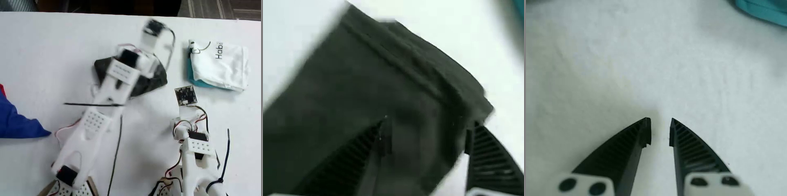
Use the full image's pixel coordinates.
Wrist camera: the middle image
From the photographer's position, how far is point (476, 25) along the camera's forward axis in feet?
0.603

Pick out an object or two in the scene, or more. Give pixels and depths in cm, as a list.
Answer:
- dark shirt [367, 82]: 19.0 cm

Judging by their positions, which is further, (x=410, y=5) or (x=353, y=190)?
(x=410, y=5)

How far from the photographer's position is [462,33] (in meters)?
0.184

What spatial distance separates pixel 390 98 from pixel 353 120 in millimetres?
33

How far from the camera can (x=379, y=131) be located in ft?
0.386

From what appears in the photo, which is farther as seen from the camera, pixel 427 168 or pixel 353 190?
pixel 427 168

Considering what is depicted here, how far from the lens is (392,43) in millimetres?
188

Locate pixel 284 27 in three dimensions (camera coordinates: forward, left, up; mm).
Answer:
(181, 82, 53)

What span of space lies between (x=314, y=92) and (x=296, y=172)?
0.063 meters

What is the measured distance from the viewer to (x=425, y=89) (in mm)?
188

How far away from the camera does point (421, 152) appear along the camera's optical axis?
189 mm

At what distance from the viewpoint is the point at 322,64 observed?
0.628 feet

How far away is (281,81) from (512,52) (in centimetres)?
18.0

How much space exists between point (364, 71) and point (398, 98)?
0.035 meters

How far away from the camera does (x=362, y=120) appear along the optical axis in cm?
18.9

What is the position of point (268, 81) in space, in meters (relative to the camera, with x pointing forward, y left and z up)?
(0.184, 0.095, 0.013)
